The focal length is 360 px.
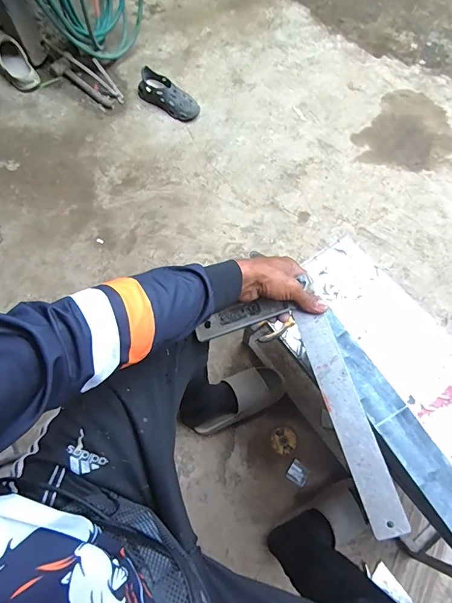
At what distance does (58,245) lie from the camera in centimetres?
118.4

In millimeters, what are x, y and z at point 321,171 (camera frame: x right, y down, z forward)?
(356, -485, 1347)

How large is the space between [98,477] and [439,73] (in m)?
1.978

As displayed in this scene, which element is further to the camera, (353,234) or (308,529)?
(353,234)

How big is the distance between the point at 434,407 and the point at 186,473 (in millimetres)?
610

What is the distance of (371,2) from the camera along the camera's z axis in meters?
1.828

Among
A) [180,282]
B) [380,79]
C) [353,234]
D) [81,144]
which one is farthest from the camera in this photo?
[380,79]

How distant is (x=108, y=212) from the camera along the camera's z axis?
125.5 cm

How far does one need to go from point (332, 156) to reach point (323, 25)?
84.7 cm

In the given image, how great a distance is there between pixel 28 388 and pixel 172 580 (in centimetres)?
25.1

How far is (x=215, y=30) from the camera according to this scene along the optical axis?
5.636 ft

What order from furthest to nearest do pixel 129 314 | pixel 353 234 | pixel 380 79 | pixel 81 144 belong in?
pixel 380 79 > pixel 81 144 > pixel 353 234 > pixel 129 314

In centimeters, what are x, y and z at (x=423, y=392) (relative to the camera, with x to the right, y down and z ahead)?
(39.8, 18.3, 72.5)

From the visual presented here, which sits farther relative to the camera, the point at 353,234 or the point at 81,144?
the point at 81,144

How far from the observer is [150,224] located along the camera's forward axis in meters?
1.242

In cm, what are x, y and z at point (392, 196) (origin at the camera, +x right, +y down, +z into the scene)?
(60.2, -37.9, 130.2)

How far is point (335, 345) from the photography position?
1.628ft

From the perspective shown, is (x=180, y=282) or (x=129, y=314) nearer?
(x=129, y=314)

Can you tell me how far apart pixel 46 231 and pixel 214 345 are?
0.674m

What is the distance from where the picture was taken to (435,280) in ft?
3.802

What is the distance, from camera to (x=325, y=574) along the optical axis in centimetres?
60.8

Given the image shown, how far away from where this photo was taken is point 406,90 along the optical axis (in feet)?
4.999

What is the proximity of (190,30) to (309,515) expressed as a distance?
202.3 centimetres
